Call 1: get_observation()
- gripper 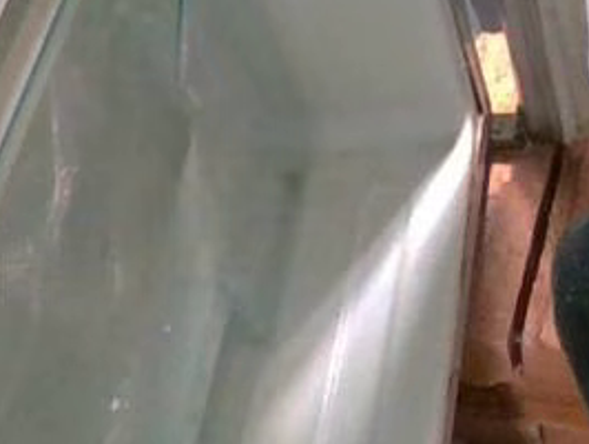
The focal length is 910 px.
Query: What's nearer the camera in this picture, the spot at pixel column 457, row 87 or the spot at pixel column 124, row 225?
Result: the spot at pixel column 124, row 225
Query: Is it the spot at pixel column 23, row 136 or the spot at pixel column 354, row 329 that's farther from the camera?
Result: the spot at pixel column 354, row 329
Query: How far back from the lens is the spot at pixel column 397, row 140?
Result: 18.2 inches
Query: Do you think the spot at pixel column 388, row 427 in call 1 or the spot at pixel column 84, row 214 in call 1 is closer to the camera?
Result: the spot at pixel column 84, row 214 in call 1
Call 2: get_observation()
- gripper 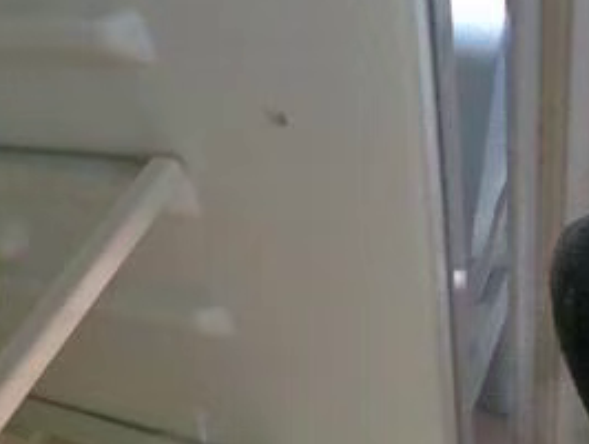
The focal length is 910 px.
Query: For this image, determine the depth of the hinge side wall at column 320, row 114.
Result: 10.0 inches
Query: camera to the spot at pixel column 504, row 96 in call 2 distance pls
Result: 9.4 inches
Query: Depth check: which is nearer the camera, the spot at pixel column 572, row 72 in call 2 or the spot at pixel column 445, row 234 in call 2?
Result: the spot at pixel column 572, row 72 in call 2
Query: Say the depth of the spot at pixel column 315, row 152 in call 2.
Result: 10.4 inches
